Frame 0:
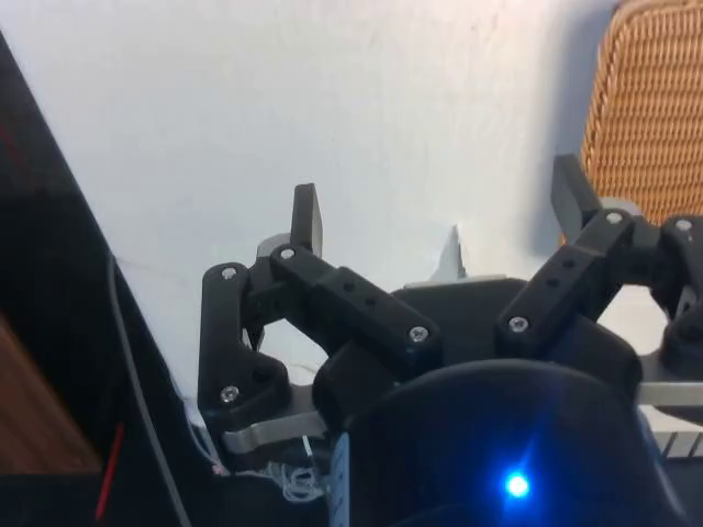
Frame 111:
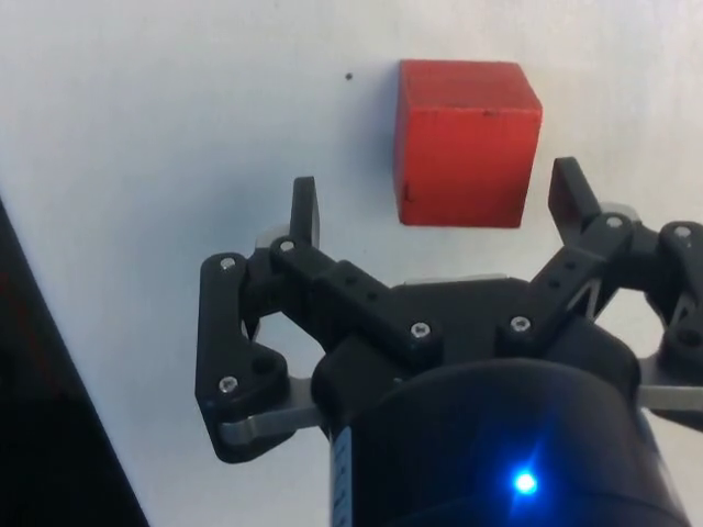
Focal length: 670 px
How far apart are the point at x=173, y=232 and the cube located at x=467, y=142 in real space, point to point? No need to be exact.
6 inches
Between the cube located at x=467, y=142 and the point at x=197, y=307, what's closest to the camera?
the cube located at x=467, y=142
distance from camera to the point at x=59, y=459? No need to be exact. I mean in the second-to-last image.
44 inches
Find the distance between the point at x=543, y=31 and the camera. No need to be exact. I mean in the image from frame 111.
11 inches
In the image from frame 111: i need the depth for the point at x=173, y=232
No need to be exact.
13 inches
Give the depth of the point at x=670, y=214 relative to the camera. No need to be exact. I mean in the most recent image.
12 inches
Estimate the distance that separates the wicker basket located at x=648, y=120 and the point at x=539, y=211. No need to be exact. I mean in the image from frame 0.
5 inches
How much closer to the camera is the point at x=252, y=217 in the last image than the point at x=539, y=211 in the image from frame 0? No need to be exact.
14 inches
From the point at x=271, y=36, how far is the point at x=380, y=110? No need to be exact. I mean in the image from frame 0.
4 inches
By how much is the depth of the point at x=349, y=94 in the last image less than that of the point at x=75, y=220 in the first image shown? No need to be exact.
47 inches
